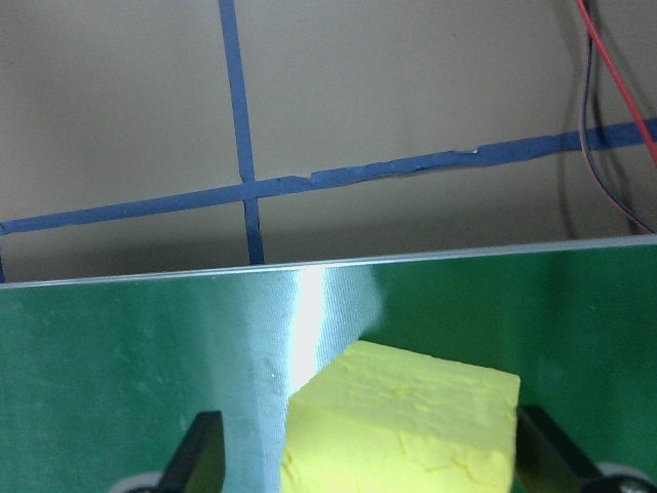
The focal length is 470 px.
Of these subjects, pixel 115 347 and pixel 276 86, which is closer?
pixel 115 347

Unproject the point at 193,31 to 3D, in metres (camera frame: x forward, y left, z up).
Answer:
(0.282, 0.083, 0.127)

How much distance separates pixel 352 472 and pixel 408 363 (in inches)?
1.91

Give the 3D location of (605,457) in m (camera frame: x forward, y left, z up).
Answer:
(0.156, -0.090, -0.070)

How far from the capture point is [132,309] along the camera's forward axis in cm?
23.2

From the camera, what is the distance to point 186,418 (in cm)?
22.5

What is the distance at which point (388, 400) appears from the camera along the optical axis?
5.49 inches

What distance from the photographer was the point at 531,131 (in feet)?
0.708

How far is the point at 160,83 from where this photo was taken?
0.296 metres

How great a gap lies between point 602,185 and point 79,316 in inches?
10.24

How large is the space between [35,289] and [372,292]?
0.632ft

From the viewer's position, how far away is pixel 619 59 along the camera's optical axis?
0.200 m

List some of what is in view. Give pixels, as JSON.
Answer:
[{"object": "block", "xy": [411, 421]}]

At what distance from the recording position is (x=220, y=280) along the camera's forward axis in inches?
8.26

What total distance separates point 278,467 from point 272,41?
217 millimetres

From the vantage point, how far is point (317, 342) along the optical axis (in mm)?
194

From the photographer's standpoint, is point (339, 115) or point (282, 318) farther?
point (339, 115)

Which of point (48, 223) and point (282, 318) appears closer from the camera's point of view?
point (282, 318)
